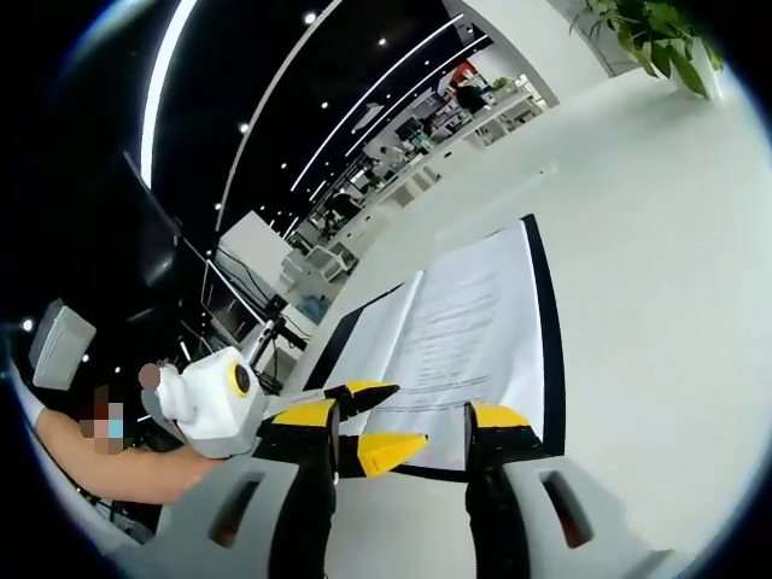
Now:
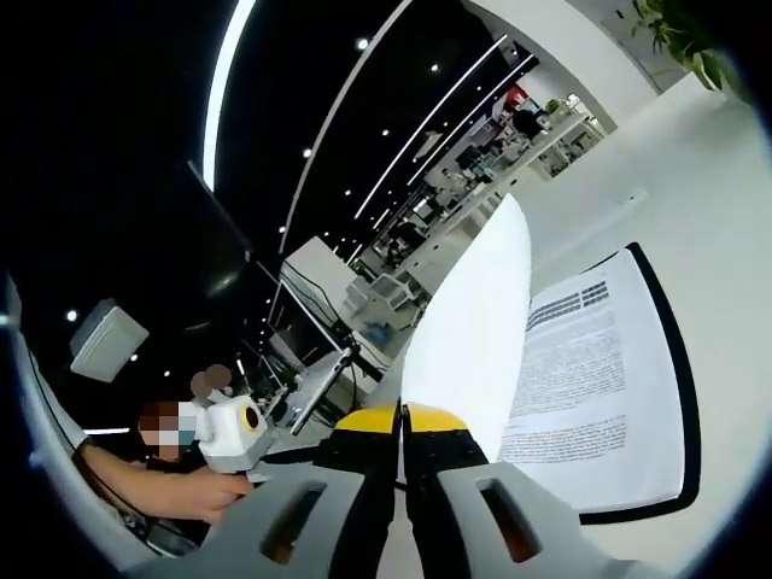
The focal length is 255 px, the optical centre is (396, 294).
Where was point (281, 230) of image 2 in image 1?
[217, 207]
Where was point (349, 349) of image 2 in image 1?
[271, 321]
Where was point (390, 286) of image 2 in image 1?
[324, 258]
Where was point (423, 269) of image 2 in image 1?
[355, 240]
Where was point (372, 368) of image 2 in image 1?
[297, 338]
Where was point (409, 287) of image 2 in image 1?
[342, 258]
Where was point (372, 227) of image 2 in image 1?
[308, 199]
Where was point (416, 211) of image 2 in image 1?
[354, 182]
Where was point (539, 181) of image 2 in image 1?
[474, 153]
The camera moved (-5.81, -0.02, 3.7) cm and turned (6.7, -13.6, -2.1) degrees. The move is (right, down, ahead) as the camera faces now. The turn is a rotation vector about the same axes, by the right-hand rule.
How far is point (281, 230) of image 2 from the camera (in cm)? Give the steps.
In image 1: (217, 207)
Lens distortion: too large to triangulate
Depth: about 387.8 cm
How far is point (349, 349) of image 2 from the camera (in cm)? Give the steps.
In image 1: (271, 321)
Lens distortion: too large to triangulate
Depth: about 64.1 cm
